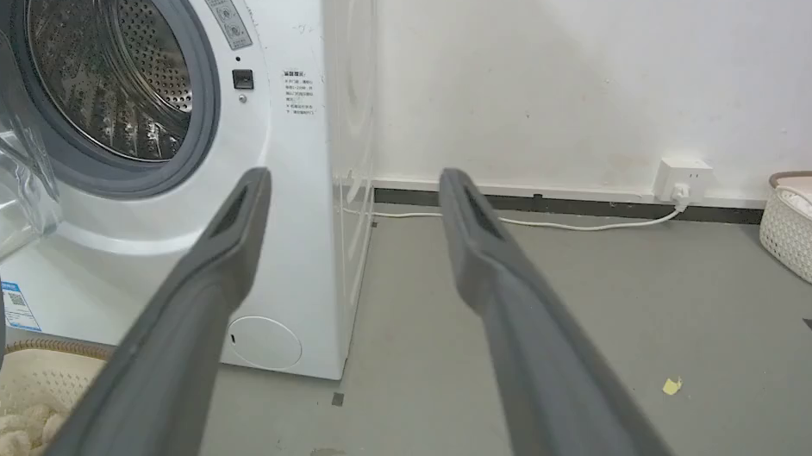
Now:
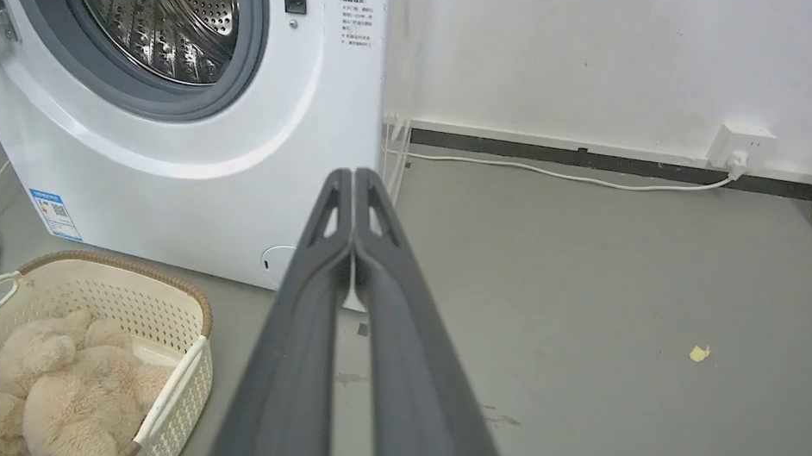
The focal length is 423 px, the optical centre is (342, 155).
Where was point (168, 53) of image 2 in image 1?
[130, 133]
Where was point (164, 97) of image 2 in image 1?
[124, 175]
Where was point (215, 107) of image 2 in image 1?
[173, 180]
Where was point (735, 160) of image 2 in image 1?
[679, 193]
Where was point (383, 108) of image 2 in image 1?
[332, 170]
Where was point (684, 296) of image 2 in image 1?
[651, 329]
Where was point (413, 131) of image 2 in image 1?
[376, 191]
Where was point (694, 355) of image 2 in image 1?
[667, 389]
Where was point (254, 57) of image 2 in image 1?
[208, 130]
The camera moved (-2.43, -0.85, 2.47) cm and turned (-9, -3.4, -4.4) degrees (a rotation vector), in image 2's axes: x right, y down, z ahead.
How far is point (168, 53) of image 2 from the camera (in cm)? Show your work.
In image 1: (130, 133)
Lens distortion: small
Corrected for the turn = (130, 133) rotated by (9, 3.4, 4.4) degrees = (161, 51)
Parallax in x = 161 - 168 = -7 px, too small to triangulate
Estimated depth: about 56.8 cm
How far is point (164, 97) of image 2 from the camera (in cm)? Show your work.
In image 1: (124, 175)
Lens distortion: small
Corrected for the turn = (124, 175) rotated by (9, 3.4, 4.4) degrees = (155, 93)
Parallax in x = 155 - 164 = -9 px, too small to triangulate
Estimated depth: about 55.5 cm
